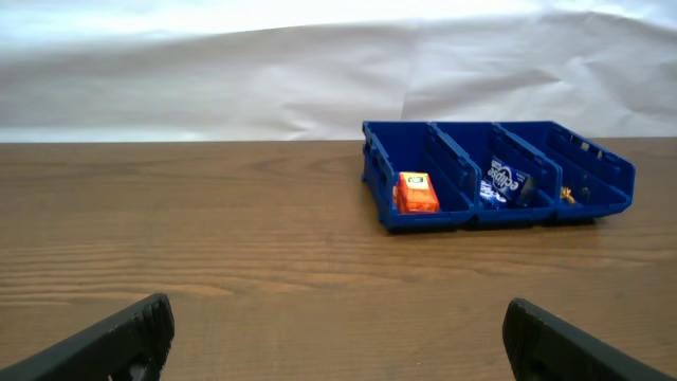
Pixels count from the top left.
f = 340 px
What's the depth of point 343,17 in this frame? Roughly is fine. 50 cm
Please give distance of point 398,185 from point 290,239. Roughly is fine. 14 cm
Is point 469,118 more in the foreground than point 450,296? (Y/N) N
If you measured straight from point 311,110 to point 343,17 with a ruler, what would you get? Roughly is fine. 15 cm
